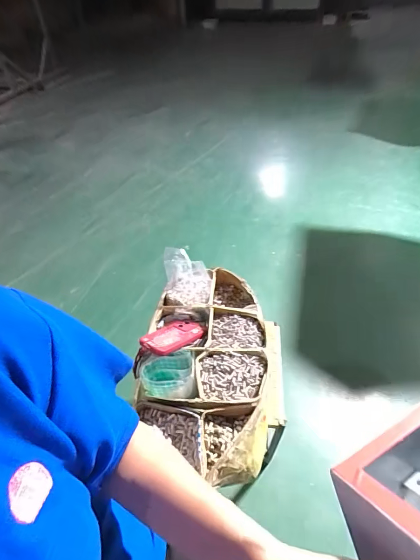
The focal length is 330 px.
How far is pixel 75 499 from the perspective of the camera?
24.2cm

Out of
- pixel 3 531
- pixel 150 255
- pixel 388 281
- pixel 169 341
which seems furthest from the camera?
pixel 150 255

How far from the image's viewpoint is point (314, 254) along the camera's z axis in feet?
5.401

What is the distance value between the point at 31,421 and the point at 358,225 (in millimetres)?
2136

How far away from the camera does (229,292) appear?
3.165ft

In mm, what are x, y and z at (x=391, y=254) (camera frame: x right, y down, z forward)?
(889, -126, 1601)

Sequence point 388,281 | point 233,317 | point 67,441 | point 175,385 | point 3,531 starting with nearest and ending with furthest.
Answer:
point 3,531, point 67,441, point 175,385, point 233,317, point 388,281

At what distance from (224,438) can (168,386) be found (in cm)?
15.4

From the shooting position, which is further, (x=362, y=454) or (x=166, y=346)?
(x=166, y=346)

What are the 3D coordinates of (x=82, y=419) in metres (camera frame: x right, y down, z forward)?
(-0.095, 0.104, 0.244)

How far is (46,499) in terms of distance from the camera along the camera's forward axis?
0.683 ft

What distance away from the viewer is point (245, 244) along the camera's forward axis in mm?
1771

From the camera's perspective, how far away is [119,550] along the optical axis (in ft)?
1.146

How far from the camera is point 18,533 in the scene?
0.185 metres

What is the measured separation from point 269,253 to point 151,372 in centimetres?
113.3

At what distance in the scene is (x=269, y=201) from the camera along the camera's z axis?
2.297 meters

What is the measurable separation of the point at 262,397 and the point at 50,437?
0.534m

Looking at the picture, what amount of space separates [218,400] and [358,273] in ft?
3.861

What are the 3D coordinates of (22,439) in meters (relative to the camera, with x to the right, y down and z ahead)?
(-0.116, 0.099, 0.204)

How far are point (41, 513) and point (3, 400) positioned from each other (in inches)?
2.99

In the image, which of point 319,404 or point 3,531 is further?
point 319,404

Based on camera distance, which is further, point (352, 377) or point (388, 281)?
point (388, 281)

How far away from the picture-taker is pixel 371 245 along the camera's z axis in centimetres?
162.3
